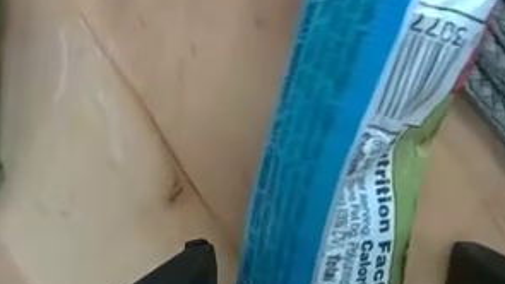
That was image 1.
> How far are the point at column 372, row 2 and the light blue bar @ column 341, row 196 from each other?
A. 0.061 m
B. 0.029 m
B
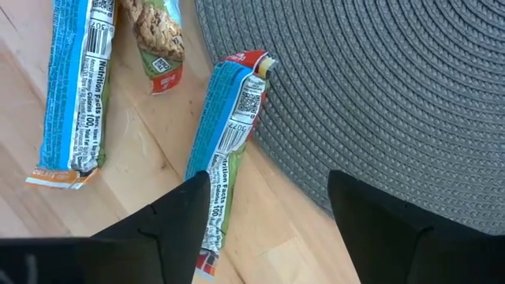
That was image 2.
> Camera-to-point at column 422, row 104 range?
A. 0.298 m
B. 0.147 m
B
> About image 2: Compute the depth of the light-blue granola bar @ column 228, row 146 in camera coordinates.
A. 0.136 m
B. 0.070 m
A
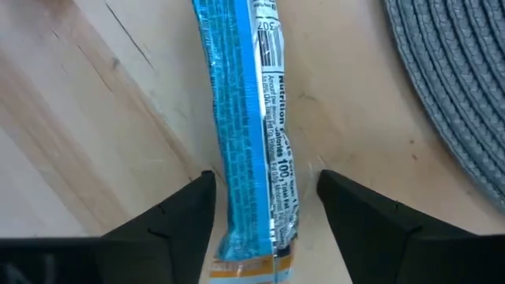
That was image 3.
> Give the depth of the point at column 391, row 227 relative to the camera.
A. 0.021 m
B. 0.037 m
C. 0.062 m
C
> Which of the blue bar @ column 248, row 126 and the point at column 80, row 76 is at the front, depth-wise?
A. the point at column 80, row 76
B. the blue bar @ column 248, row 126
B
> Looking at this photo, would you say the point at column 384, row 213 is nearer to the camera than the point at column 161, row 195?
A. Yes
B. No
A
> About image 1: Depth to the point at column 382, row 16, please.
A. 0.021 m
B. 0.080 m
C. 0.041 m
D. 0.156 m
B
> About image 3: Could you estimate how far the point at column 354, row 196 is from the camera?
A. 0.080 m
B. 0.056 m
A
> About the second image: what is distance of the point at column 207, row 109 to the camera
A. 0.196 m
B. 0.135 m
B
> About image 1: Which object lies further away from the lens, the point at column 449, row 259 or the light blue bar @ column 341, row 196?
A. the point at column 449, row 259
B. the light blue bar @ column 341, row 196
A
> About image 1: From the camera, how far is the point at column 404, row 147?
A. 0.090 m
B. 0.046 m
A
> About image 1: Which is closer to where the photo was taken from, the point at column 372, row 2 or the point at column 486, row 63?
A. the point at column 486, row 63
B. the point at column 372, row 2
B
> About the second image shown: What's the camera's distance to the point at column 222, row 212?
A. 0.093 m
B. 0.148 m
B
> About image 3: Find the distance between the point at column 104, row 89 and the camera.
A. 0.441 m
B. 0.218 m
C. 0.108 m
C
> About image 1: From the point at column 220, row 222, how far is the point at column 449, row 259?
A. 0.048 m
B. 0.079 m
A
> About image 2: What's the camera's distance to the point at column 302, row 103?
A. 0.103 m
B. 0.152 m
B
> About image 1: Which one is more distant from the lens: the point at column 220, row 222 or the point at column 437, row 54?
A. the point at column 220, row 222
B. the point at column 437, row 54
A
